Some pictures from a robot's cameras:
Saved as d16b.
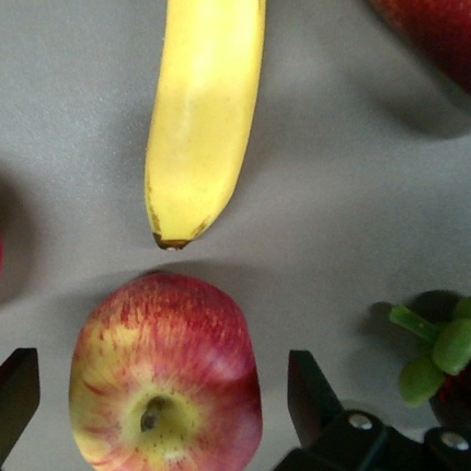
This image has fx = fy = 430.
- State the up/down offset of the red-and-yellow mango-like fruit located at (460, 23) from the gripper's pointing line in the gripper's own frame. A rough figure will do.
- up by 123 millimetres
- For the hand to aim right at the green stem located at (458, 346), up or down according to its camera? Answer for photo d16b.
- up
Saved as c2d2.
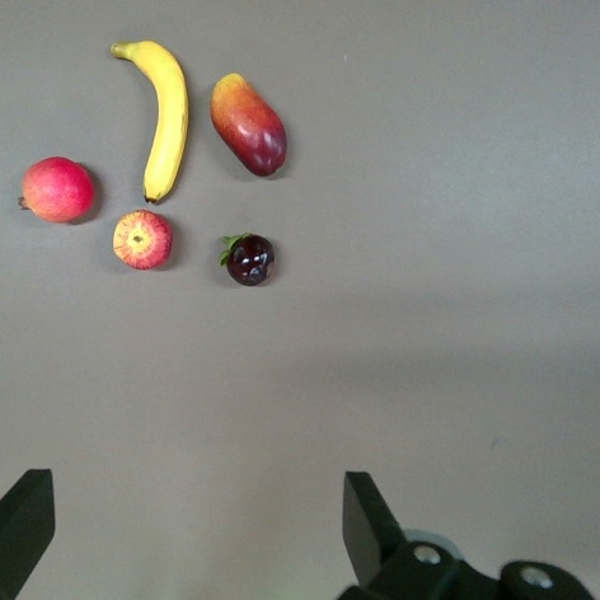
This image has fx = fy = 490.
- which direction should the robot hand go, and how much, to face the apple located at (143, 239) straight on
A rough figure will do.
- left by 89 millimetres; up by 108 millimetres
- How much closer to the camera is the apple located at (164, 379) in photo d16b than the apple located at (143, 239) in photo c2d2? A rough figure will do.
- 431 millimetres
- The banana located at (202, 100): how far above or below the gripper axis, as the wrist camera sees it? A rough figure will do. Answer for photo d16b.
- up by 102 millimetres
